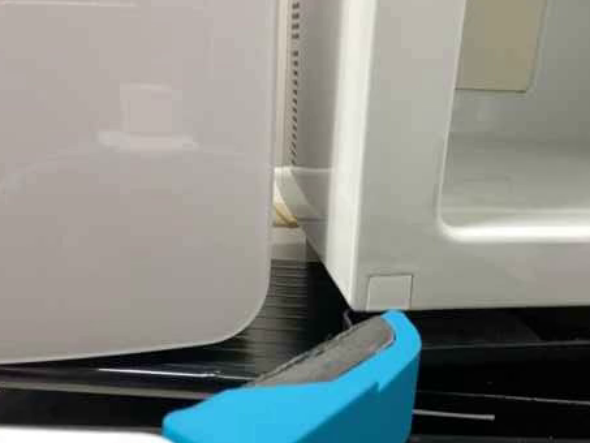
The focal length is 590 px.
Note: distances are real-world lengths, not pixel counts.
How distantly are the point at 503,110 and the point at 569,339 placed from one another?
0.980ft

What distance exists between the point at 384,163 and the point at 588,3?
0.363 metres

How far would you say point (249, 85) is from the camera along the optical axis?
10.11 inches

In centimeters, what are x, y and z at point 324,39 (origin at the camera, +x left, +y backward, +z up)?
(-1.3, -26.7, 8.1)

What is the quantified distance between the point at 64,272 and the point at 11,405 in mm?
72

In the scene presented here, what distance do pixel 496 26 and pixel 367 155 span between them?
1.033 feet

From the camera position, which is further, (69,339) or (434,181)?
(69,339)

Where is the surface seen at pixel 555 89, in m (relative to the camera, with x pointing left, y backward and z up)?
(-0.227, -0.514, 0.115)

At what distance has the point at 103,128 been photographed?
0.256m

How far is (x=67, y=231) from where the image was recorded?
0.269m

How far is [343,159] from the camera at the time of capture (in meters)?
0.249

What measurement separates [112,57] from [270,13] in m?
0.067

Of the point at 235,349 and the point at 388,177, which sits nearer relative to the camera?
the point at 388,177

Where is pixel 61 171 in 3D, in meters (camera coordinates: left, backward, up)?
(0.100, -0.260, 0.021)

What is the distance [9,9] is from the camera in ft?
0.777

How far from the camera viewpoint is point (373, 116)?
229mm

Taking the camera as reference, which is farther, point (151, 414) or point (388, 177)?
point (151, 414)

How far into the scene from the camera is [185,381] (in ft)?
0.952

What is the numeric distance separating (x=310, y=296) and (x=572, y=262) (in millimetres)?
160

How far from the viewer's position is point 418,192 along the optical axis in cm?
24.2

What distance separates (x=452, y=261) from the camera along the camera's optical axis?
25.5cm
